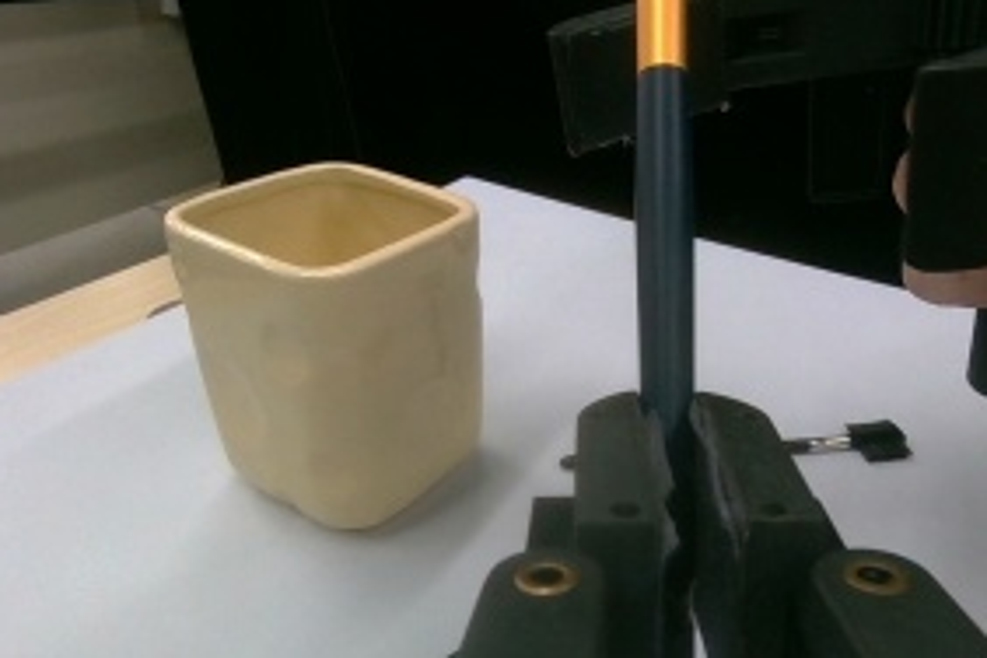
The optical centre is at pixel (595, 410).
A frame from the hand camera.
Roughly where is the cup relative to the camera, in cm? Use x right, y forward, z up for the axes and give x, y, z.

(-8.7, 23.4, 1.9)

